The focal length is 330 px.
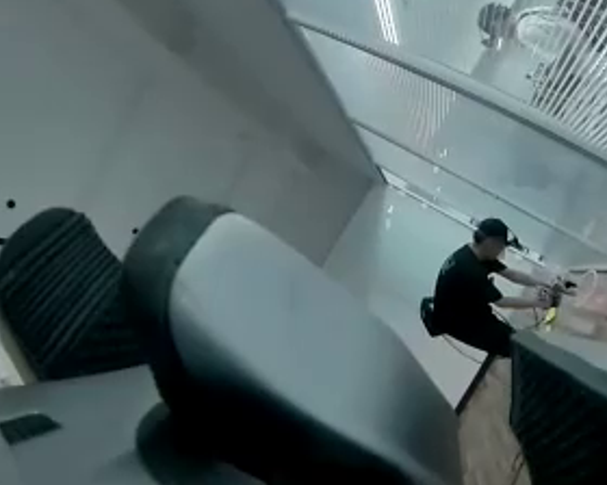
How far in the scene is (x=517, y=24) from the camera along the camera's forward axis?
56.3 centimetres

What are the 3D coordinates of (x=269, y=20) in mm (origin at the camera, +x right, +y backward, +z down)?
(-212, -1338, -992)

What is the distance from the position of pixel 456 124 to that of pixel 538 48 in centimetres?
72.9

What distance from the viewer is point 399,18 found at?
0.84 metres

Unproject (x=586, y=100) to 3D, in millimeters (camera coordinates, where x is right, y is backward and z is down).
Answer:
(761, -617, -376)

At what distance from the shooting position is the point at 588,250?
1.74m

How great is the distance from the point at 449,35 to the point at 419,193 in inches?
112.99

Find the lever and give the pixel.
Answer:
(311, 382)

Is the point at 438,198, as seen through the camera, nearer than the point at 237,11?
No

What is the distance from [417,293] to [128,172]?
328.8 cm

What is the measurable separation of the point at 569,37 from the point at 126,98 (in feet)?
7.24

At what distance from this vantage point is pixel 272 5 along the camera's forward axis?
4.007 ft

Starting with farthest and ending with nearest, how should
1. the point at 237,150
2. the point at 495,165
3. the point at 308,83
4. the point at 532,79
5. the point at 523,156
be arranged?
the point at 237,150
the point at 308,83
the point at 495,165
the point at 523,156
the point at 532,79

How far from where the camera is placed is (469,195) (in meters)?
2.32

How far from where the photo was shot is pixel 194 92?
2128 mm

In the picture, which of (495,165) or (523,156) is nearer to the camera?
(523,156)

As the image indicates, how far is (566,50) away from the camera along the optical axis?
1.710 feet

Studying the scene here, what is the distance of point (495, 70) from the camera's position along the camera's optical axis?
2.555 feet
